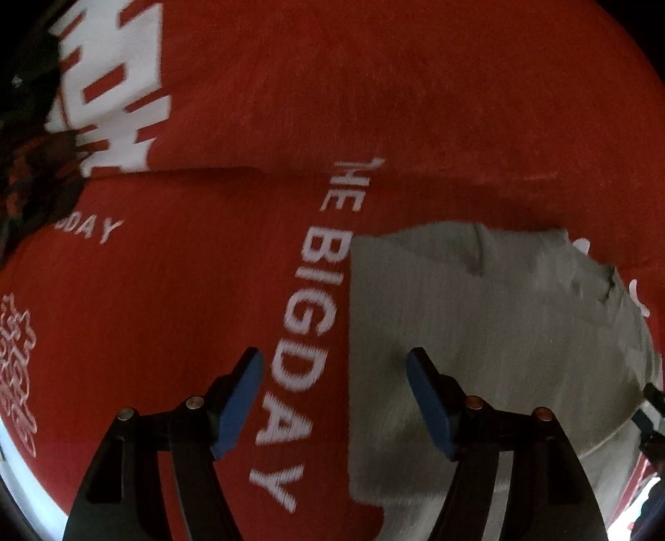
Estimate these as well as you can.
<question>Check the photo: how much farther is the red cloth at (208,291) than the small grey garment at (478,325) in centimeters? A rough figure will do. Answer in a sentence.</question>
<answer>Compared with the small grey garment at (478,325), the red cloth at (208,291) is farther from the lens by 4 cm.</answer>
